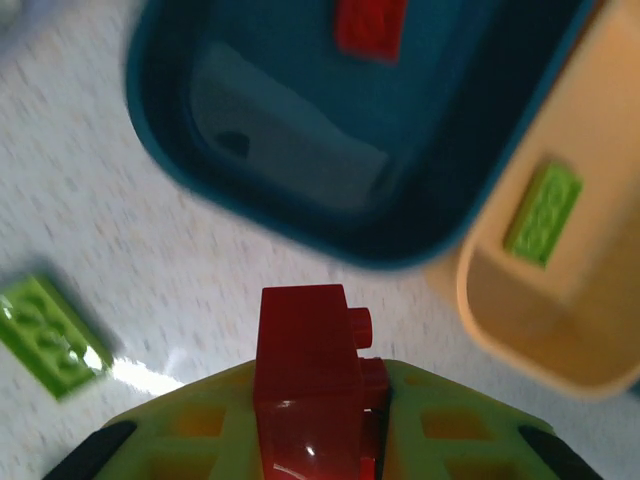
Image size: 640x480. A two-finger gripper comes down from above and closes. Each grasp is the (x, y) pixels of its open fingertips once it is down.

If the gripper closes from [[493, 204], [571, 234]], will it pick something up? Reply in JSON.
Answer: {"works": true}

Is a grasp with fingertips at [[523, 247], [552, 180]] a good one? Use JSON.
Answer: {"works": false, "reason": "too_narrow"}

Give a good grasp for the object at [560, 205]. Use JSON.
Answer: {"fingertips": [[497, 192], [572, 233]]}

